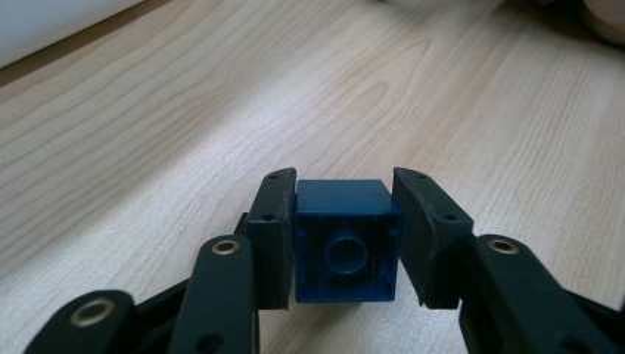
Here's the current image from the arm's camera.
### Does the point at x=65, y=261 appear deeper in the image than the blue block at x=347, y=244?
yep

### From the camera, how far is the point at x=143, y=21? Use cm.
About 16.4 centimeters from the camera.

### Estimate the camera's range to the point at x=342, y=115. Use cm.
I'd say 15.3 centimeters.

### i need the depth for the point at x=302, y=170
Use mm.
Looks like 136 millimeters.

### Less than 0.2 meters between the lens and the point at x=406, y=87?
yep

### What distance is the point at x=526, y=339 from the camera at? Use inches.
Roughly 1.8 inches from the viewpoint.

